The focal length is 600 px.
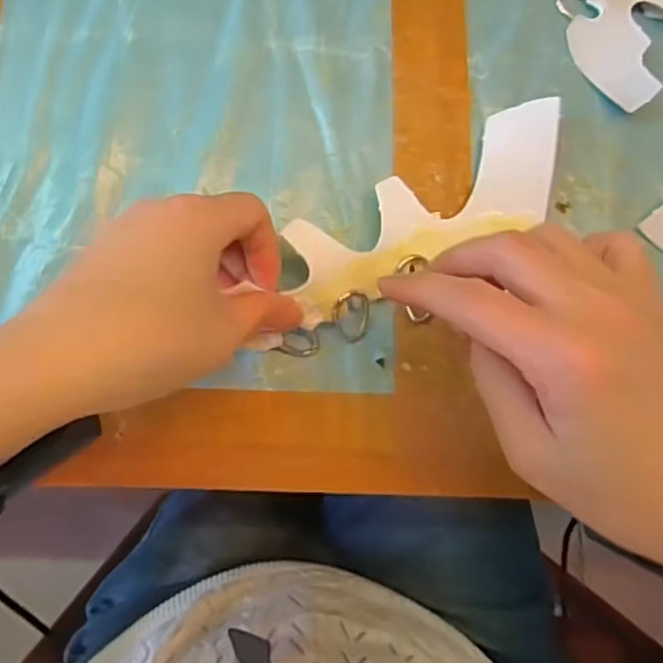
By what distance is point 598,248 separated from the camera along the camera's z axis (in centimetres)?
23.5

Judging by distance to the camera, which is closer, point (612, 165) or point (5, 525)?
point (612, 165)

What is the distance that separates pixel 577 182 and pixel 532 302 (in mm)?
139

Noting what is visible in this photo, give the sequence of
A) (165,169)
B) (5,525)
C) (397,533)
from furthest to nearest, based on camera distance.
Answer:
(5,525) → (397,533) → (165,169)

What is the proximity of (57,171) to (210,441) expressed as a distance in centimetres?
15.4

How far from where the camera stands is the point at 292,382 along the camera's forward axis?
29.8 centimetres

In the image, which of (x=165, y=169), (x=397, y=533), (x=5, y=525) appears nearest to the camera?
(x=165, y=169)

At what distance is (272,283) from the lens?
0.884ft

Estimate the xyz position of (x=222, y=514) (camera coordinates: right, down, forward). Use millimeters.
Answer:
(-79, 124, 460)

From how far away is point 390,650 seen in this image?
1.263 feet

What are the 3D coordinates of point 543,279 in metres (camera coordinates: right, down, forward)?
(0.072, -0.020, 0.208)

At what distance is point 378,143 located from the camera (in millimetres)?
305

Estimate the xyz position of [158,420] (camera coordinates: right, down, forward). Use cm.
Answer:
(-8.1, 3.8, 29.0)

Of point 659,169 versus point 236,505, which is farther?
point 236,505

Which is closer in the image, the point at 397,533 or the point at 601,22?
the point at 601,22

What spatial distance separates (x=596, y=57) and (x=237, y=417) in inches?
10.45

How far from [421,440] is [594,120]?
19.0cm

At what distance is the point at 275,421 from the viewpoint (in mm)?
299

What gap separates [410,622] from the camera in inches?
15.88

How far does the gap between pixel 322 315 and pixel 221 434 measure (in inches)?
2.94

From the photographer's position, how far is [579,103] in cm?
30.9

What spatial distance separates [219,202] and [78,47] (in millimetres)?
146

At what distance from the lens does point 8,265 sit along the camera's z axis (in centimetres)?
28.6
